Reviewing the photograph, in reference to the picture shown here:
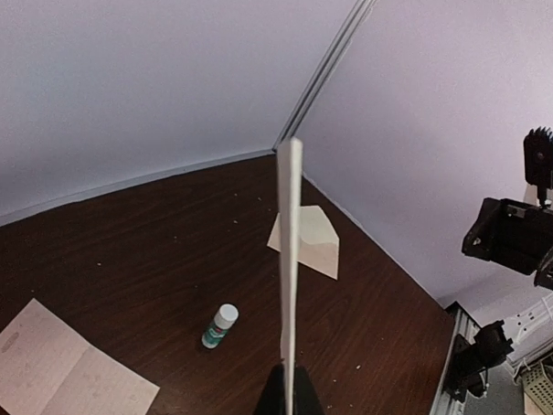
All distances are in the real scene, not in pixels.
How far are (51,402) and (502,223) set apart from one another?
1.754 ft

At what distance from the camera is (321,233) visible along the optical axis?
27.71 inches

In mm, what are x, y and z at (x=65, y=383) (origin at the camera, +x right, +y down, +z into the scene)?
(-248, 201, 260)

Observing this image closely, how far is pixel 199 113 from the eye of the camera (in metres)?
0.601

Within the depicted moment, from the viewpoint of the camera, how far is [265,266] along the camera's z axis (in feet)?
1.821

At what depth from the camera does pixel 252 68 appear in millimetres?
616

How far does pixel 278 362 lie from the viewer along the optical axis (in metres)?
0.417

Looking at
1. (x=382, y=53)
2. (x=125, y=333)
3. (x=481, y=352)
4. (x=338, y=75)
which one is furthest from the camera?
(x=338, y=75)

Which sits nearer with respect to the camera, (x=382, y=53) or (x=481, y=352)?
(x=481, y=352)

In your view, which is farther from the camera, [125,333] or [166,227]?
[166,227]

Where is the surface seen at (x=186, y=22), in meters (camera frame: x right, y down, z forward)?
(-0.146, -0.297, 0.421)

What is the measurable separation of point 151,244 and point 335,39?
68.3 centimetres

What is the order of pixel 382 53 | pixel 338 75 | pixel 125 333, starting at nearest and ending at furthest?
pixel 125 333 < pixel 382 53 < pixel 338 75

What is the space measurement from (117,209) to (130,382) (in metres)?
0.297

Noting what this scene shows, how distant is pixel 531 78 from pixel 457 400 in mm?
739

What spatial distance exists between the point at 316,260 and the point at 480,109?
0.530m

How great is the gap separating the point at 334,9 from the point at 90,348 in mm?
829

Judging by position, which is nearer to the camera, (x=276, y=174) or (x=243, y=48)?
(x=243, y=48)

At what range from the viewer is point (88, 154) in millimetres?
451

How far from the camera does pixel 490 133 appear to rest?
59.6 centimetres

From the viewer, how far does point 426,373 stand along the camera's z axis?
513 millimetres

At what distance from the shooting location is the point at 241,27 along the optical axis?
20.12 inches

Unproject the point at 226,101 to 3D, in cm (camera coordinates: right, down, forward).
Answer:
(-10.9, -23.0, 63.4)
